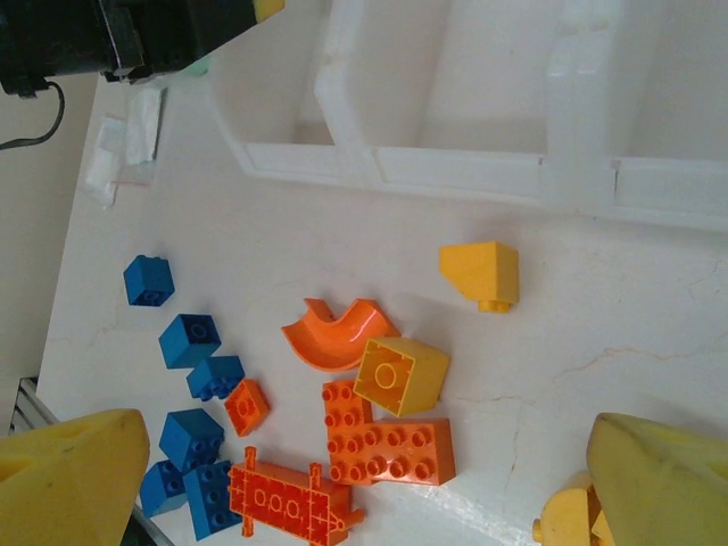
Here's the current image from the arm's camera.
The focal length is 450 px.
**Question:** what move, relative to the hand itself, reaches the scattered legos @ (370, 478)
(Unit: inches)
**Answer:** right by 0.1 inches, down by 6.2 inches and forward by 4.5 inches

**Question:** The orange brick @ (393, 449) - up or down from the gripper axis in the wrist image?
**Answer:** down

**Question:** what depth is the yellow cube @ (400, 375) at
(Unit: inches)
**Answer:** 9.1 inches

**Question:** what's the forward distance to the orange brick @ (393, 449) from the fingertips along the gripper's pointing direction
(Unit: inches)
**Answer:** 4.4 inches

